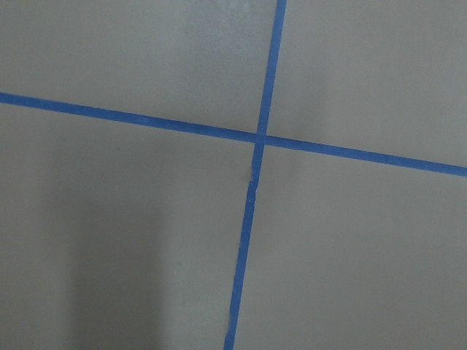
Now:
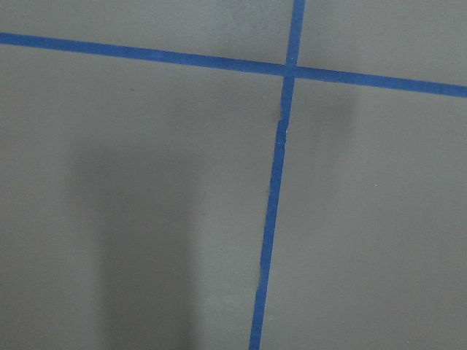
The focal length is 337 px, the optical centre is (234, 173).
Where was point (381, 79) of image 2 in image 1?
[338, 149]
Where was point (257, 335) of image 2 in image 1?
out of view
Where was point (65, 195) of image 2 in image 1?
[48, 243]
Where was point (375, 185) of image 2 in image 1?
[332, 240]
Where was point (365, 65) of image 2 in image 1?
[324, 137]
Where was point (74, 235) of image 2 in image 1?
[54, 283]
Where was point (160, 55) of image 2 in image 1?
[146, 120]
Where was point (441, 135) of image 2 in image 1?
[387, 198]
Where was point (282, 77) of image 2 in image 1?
[253, 144]
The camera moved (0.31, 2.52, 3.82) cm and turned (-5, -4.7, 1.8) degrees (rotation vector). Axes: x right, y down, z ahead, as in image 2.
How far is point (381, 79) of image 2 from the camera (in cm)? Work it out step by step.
In image 1: (338, 149)
Lens distortion: small
Without the rotation = (338, 149) rotated by (5, 4.7, -1.8) degrees = (369, 114)
Shift in y = 114 - 79 = 35 px
Pixels from centre = 114 - 173 = -59 px
Depth = (focal length * move down - pixels from centre * move ahead) / shift = (337 * 2.52 - (-59) * 3.82) / 35 = (849.24 - (-225.38)) / 35 = 1074.62 / 35 = 30.7 cm
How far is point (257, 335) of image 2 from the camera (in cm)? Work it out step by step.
In image 1: out of view, so can't triangulate
Depth by eye ~ 32.6 cm
